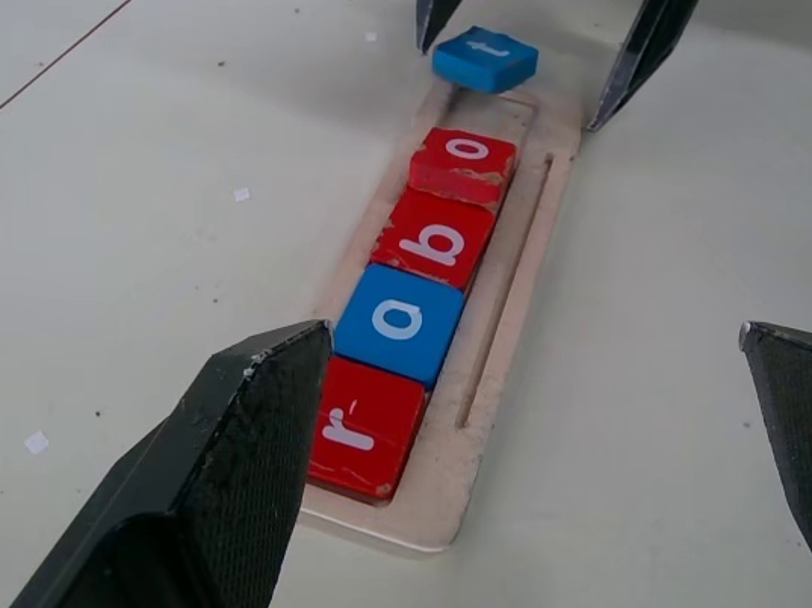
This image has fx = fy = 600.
The distance from the camera to the pale wooden tray @ (418, 522) comes out to 6.0 inches.
The blue block @ (401, 318) is approximately 1.2 inches in width.
The blue block @ (401, 318) appears at a camera distance of 6.9 inches.
The blue block @ (401, 318) lies at a distance from the pale wooden tray @ (418, 522) of about 2.2 inches.
